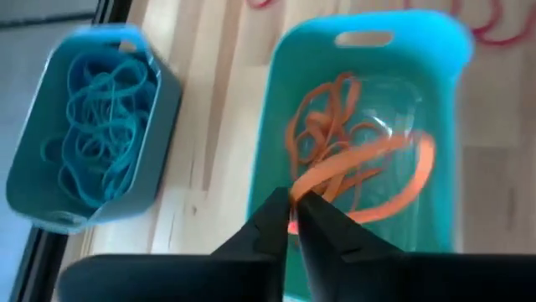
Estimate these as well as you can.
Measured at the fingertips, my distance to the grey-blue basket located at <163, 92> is 0.158 m.
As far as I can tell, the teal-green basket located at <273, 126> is 0.166 m from the camera.
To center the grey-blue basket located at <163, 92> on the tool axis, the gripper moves 0.095 m to the left and 0.027 m up.
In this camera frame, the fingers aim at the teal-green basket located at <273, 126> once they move up.
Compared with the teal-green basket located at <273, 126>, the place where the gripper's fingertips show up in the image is lower.
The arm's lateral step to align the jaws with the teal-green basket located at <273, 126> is 0.008 m to the left.
